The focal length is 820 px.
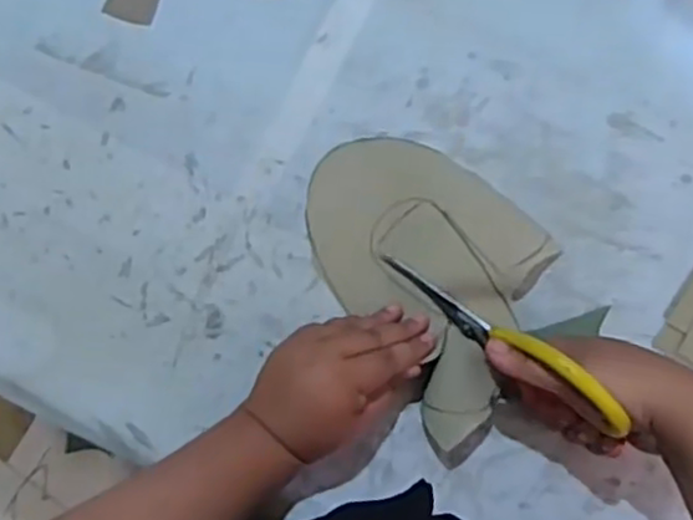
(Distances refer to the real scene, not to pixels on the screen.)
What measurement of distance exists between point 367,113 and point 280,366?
8.39 inches

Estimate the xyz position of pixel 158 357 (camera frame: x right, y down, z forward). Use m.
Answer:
(-0.150, 0.078, 0.638)

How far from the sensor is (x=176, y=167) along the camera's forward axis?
26.29 inches

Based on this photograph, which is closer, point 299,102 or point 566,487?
point 566,487

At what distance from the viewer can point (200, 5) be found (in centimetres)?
68.4

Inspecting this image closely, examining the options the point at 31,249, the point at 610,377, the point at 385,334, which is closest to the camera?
the point at 610,377

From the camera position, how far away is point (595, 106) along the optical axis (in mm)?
647

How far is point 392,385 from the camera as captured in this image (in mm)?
574

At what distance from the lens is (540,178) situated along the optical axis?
647 mm

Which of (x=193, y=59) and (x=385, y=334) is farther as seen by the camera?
(x=193, y=59)

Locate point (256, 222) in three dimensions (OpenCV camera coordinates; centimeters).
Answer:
(-7.2, -2.9, 65.3)

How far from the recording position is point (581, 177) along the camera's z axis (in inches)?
25.31

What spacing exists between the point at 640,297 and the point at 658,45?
0.188m

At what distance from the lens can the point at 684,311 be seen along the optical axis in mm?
619

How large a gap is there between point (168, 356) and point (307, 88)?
0.784 feet

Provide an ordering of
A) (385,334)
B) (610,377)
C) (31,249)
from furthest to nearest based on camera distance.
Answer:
(31,249)
(385,334)
(610,377)

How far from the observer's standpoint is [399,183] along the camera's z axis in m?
0.641

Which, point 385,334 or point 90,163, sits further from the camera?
point 90,163

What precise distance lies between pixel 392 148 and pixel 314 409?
21.7cm

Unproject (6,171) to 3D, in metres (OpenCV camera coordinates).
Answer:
(-0.283, -0.073, 0.673)

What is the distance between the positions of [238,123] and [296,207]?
8.5 cm

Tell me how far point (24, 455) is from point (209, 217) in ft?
3.294

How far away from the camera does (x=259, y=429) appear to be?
0.559 metres
